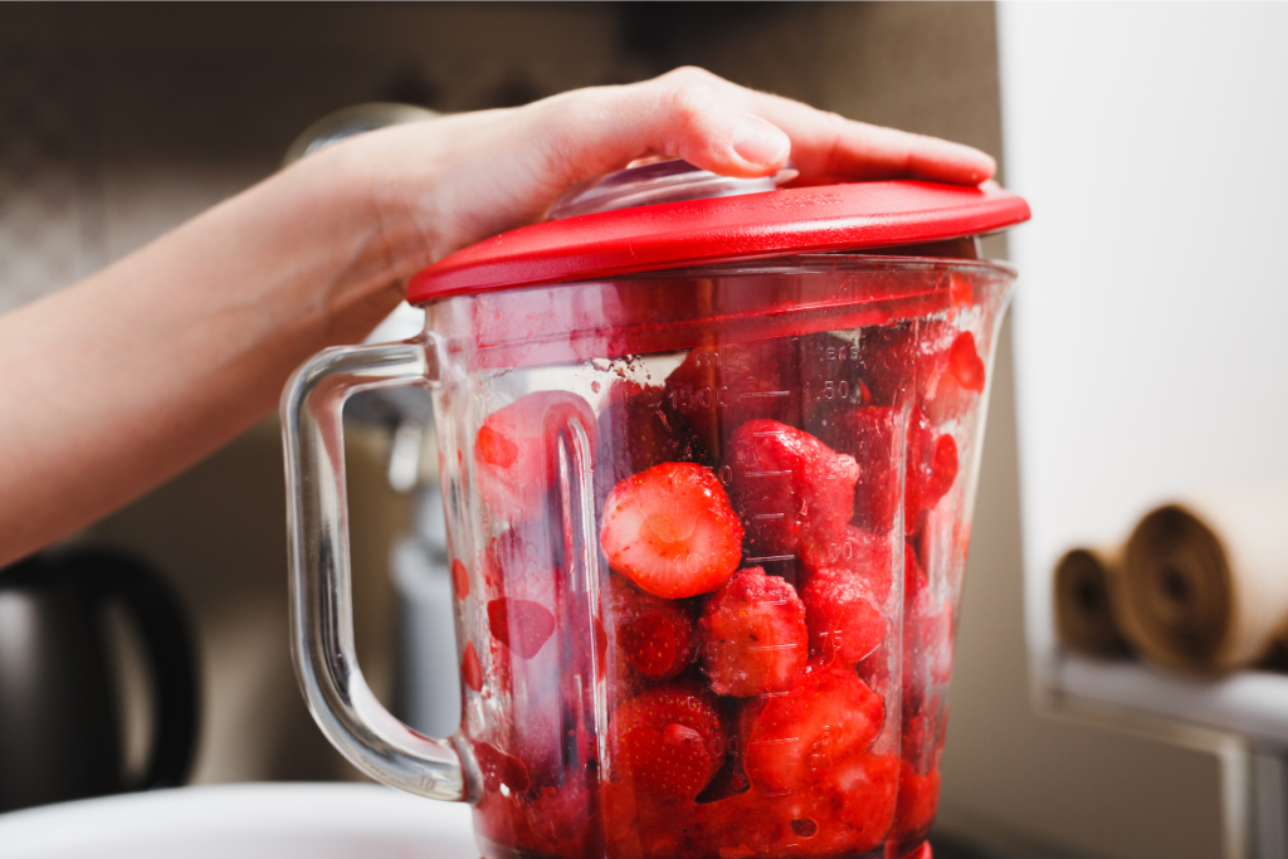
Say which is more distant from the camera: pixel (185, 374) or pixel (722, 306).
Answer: pixel (185, 374)
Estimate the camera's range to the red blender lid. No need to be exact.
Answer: approx. 329 millimeters
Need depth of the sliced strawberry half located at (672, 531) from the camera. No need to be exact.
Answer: approx. 347 millimeters
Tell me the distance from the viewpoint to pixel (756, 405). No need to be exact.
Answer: approx. 349 millimeters
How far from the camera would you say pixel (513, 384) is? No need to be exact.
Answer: approx. 378 millimeters
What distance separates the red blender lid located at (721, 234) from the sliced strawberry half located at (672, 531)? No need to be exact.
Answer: approx. 76 millimeters
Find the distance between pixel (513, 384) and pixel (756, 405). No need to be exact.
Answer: approx. 72 millimeters
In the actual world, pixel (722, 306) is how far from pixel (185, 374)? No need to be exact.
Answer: approx. 257 millimeters
